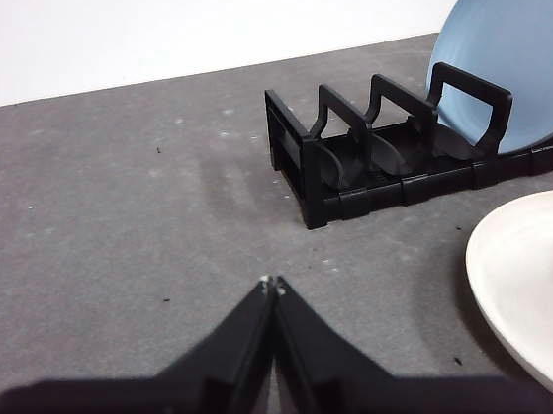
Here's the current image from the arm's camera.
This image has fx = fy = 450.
For pixel x=202, y=357 versus pixel x=201, y=27, the deeper object is pixel x=201, y=27.
Along the optical axis, pixel x=200, y=57 lies beyond pixel x=41, y=329 by 0.449 meters.
The distance between the lens and pixel x=340, y=199 is 0.354 meters.
